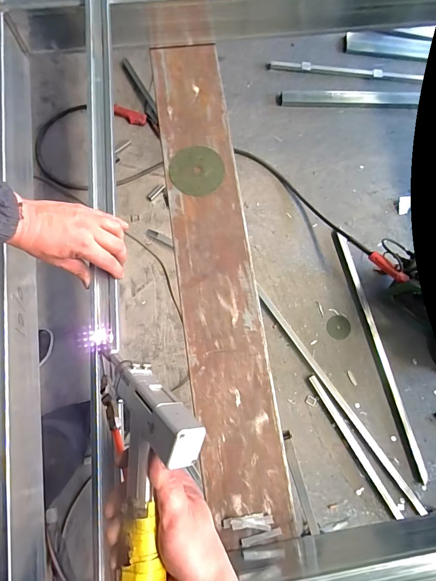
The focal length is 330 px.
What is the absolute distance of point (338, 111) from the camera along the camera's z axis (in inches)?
57.71

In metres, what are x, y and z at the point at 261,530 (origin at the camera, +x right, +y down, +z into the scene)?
(0.071, 0.392, 0.537)

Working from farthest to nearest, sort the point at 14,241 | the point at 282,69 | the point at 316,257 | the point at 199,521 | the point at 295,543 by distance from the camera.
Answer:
the point at 282,69
the point at 316,257
the point at 295,543
the point at 14,241
the point at 199,521

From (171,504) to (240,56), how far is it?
173.5 centimetres

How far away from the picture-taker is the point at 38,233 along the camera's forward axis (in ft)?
1.370

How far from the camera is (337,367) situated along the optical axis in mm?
1262

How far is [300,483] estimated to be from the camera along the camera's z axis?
65.7 cm

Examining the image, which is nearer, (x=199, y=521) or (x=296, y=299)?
(x=199, y=521)

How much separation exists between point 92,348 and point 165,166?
396mm

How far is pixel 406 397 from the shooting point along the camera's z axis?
1.252 meters

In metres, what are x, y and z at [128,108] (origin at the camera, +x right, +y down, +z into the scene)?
(-0.383, -0.783, 1.417)

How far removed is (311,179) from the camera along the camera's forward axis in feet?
4.629

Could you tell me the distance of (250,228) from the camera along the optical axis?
4.447ft

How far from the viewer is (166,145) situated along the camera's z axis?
680 mm

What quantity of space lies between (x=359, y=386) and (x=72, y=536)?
113.5 cm

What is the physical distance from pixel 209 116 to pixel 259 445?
0.648 meters

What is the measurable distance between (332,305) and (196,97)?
92.0 centimetres

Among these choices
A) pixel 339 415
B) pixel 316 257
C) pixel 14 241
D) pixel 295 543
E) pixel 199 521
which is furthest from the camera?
pixel 316 257

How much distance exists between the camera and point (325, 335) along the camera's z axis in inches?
50.91

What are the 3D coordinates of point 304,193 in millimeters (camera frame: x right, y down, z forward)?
(370, -412, 1404)

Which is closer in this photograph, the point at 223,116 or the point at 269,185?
the point at 223,116

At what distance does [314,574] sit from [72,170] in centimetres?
143.2

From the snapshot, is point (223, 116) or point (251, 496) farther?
point (223, 116)
